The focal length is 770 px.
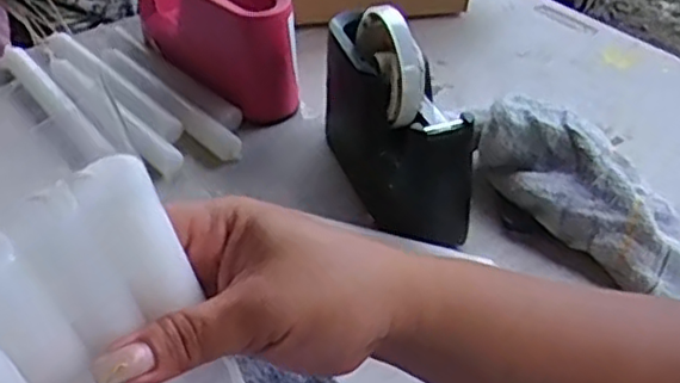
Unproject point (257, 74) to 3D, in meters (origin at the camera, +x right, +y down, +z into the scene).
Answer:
(-0.067, -0.095, 0.632)

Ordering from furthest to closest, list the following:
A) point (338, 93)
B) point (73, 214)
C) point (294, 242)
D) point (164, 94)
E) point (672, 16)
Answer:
point (672, 16), point (164, 94), point (338, 93), point (294, 242), point (73, 214)

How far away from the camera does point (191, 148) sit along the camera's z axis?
0.63 m

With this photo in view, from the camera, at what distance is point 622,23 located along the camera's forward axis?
2.54 metres

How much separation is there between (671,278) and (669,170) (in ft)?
0.56

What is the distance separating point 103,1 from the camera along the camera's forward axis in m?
1.26

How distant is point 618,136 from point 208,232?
468 mm

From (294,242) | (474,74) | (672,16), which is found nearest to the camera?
(294,242)

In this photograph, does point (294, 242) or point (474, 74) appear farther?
point (474, 74)

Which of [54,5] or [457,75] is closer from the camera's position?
[457,75]

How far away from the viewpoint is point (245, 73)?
0.64 m

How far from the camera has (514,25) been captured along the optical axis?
79.6cm

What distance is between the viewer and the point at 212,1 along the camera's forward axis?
0.63 meters

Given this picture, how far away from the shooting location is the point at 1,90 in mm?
690

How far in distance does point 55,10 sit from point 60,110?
647mm

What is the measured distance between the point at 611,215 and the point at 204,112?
33.7 cm

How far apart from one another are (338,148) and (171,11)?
8.61 inches

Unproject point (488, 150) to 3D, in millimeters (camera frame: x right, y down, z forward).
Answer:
(114, -31, 584)

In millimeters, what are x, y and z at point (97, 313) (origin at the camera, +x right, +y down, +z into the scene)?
(-80, 40, 254)

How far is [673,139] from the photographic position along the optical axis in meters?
0.67

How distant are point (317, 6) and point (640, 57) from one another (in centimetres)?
32.4

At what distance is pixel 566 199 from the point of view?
0.53 metres

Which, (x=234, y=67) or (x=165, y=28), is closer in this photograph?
(x=234, y=67)
